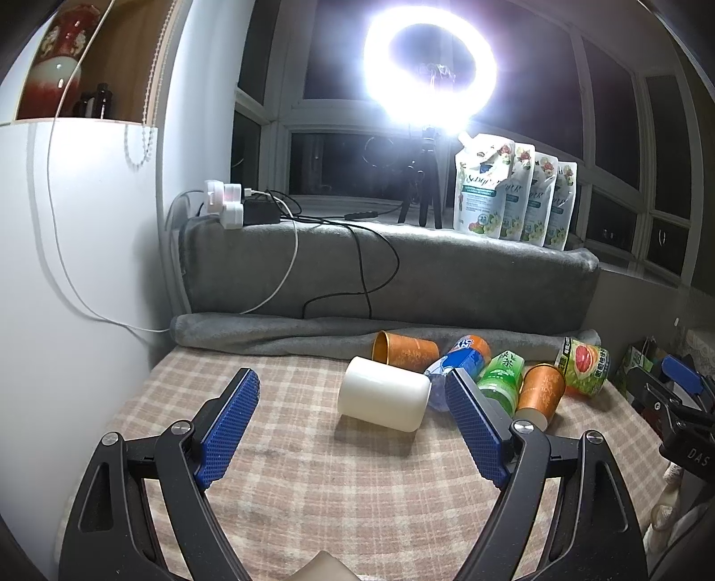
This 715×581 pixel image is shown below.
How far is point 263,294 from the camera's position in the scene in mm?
441

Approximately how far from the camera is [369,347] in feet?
1.37

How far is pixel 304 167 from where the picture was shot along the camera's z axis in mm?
1088

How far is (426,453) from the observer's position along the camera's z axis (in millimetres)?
267

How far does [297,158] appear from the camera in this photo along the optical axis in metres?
1.07

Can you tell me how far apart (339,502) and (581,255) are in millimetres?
599

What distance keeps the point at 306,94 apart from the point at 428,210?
866mm

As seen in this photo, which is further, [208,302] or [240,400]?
[208,302]

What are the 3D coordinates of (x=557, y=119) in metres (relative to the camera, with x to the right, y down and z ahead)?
(1.056, -0.914, 0.891)

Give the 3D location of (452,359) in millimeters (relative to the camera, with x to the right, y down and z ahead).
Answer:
(130, 81, 335)

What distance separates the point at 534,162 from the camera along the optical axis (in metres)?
0.47

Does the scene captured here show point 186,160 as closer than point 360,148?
Yes

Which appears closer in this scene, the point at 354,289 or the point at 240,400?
the point at 240,400

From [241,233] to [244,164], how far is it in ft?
2.45

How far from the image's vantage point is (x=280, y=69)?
829 mm

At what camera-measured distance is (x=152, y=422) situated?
252 mm

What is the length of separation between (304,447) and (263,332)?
0.660ft

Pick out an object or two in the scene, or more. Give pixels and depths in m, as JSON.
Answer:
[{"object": "white cup", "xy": [384, 394], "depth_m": 0.279}, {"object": "checked cloth", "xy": [286, 492], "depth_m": 0.210}]
